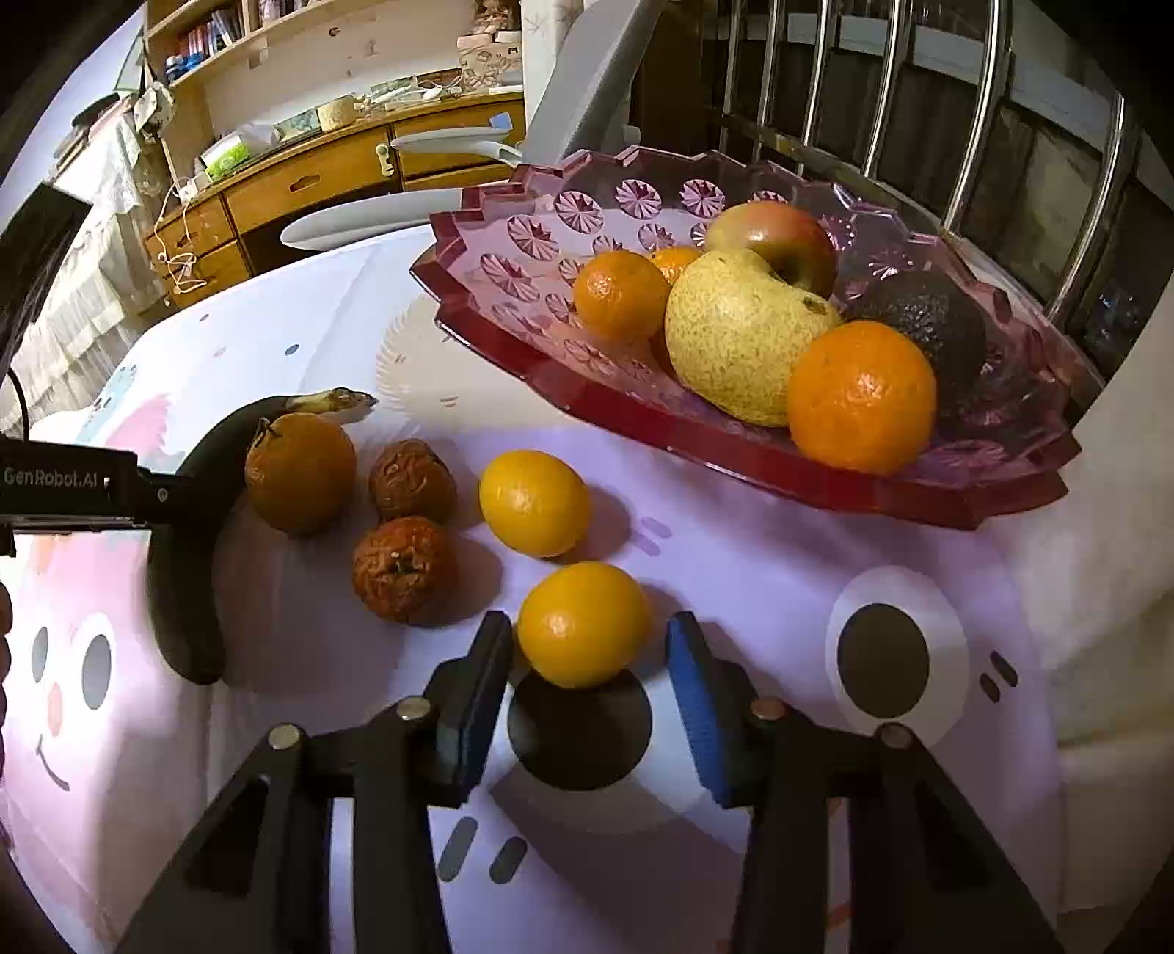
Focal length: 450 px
### If this photo were flipped top to bottom, which half would the orange at (862, 392) appear in, left or right?
right

### If a scanner read the photo column by column starting from the left, which would it reach first: the orange at (862, 392) or the yellow fruit at (585, 621)?
the yellow fruit

